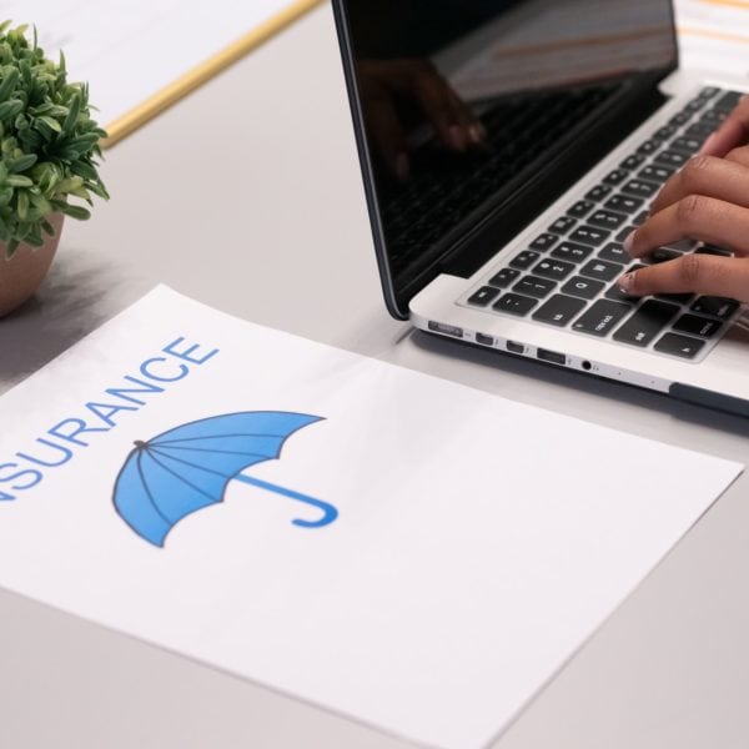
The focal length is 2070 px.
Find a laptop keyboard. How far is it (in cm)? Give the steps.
Position in the image: (601, 254)
Opposite edges: (561, 326), (740, 94)
Size in the image = √((740 - 561)² + (326 - 94)²) = 293 px
Physical size ≈ 14.0 cm
Depth = focal length × physical size / size in the image = 2070 × 14.0 / 293 = 98.9 cm
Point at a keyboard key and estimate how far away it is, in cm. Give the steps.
Position in the image: (646, 322)
Opposite edges: (614, 340), (675, 305)
Size in the image = √((675 - 614)² + (340 - 305)²) = 70 px
Physical size ≈ 3.2 cm
Depth = focal length × physical size / size in the image = 2070 × 3.2 / 70 = 94.6 cm
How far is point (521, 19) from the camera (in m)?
1.070
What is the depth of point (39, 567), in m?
0.856
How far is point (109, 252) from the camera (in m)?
1.072
